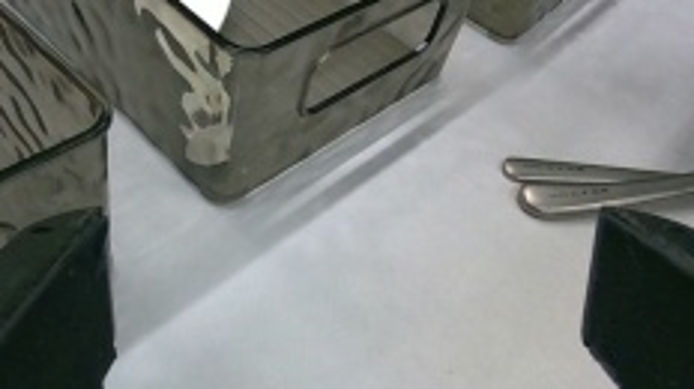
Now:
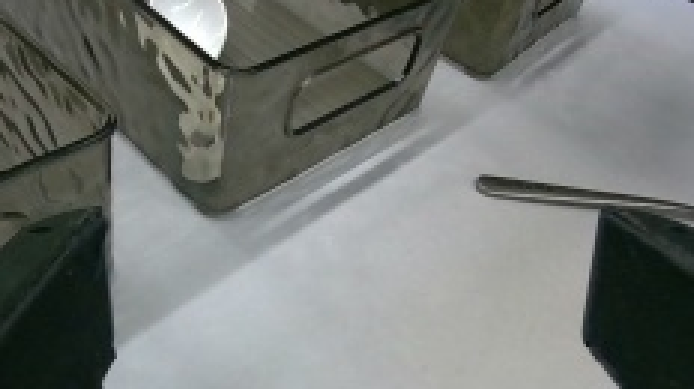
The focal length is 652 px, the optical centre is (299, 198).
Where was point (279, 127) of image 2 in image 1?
[293, 106]
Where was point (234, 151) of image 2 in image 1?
[243, 135]
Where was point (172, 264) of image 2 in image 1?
[176, 259]
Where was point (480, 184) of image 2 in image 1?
[506, 167]
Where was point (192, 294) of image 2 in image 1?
[199, 292]
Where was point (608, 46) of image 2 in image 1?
[639, 4]
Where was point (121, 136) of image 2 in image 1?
[117, 116]
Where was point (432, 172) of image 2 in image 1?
[454, 148]
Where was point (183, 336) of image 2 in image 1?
[191, 340]
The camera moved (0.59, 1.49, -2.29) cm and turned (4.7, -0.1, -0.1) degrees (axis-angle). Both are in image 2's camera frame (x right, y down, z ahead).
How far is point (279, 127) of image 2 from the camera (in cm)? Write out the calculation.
Match in image 1: (293, 106)
Lens distortion: small
Without the rotation = (293, 106) rotated by (-4.7, 0.1, 0.1) degrees = (294, 160)
Parallax in y = 160 - 127 = 33 px
Pixels from centre = 160 - 198 = -38 px
Depth = (focal length * move down - pixels from centre * move ahead) / parallax = (652 * 1.49 - (-38) * (-2.29)) / 33 = (971.48 - 87.02) / 33 = 884.46 / 33 = 26.8 cm
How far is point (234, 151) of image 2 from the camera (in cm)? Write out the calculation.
Match in image 1: (243, 135)
Lens distortion: small
Without the rotation = (243, 135) rotated by (-4.7, 0.1, 0.1) degrees = (244, 189)
Parallax in y = 189 - 151 = 38 px
Pixels from centre = 189 - 198 = -9 px
Depth = (focal length * move down - pixels from centre * move ahead) / parallax = (652 * 1.49 - (-9) * (-2.29)) / 38 = (971.48 - 20.61) / 38 = 950.87 / 38 = 25.0 cm
